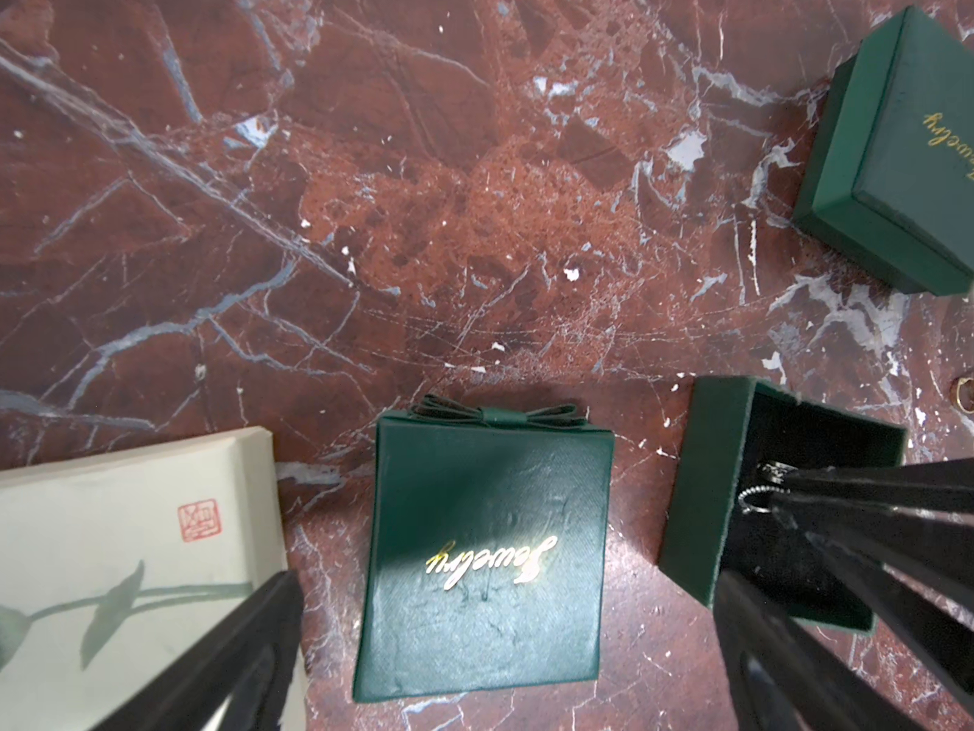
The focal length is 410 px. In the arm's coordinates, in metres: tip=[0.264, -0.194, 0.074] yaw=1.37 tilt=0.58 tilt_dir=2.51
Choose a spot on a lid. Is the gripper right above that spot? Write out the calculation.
Lid: pixel (916, 145)
Spot straight below the gripper: (476, 532)
Offset right in the picture ≈ 0.178 m
Offset up in the picture ≈ 0.138 m
Picture right, in the arm's axes = (cos(yaw), sin(yaw)) = (cos(1.37), sin(1.37)) = (0.199, 0.980)
Picture up, in the arm's axes = (-sin(yaw), cos(yaw)) = (-0.980, 0.199)
Move = offset right · picture right + offset up · picture up = 0.178 · (0.199, 0.980) + 0.138 · (-0.980, 0.199) = (-0.100, 0.202) m
Target = tip + move = (0.264, -0.194) + (-0.100, 0.202) = (0.164, 0.008) m
Distance to move = √((-0.100)² + 0.202²) = 0.225 m
Lined up (within 0.02 m)? 0.225 ≥ 0.02, so no
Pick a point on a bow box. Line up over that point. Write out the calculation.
Bow box: pixel (479, 557)
Spot straight below the gripper: (476, 532)
Offset right in the picture ≈ 0.002 m
Offset up in the picture ≈ -0.008 m
Picture right, in the arm's axes = (cos(yaw), sin(yaw)) = (cos(1.37), sin(1.37)) = (0.199, 0.980)
Picture up, in the arm's axes = (-sin(yaw), cos(yaw)) = (-0.980, 0.199)
Move = offset right · picture right + offset up · picture up = 0.002 · (0.199, 0.980) + (-0.008) · (-0.980, 0.199) = (0.008, 0.000) m
Target = tip + move = (0.264, -0.194) + (0.008, 0.000) = (0.272, -0.194) m
Distance to move = √(0.008² + 0.000²) = 0.008 m
Lined up to begin with (within 0.02 m)? 0.008 < 0.02, so yes
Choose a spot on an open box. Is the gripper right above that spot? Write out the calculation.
Open box: pixel (704, 480)
Spot straight below the gripper: (476, 532)
Offset right in the picture ≈ 0.094 m
Offset up in the picture ≈ 0.011 m
Picture right, in the arm's axes = (cos(yaw), sin(yaw)) = (cos(1.37), sin(1.37)) = (0.199, 0.980)
Picture up, in the arm's axes = (-sin(yaw), cos(yaw)) = (-0.980, 0.199)
Move = offset right · picture right + offset up · picture up = 0.094 · (0.199, 0.980) + 0.011 · (-0.980, 0.199) = (0.008, 0.094) m
Target = tip + move = (0.264, -0.194) + (0.008, 0.094) = (0.272, -0.100) m
Distance to move = √(0.008² + 0.094²) = 0.094 m
Lined up (within 0.02 m)? 0.094 ≥ 0.02, so no
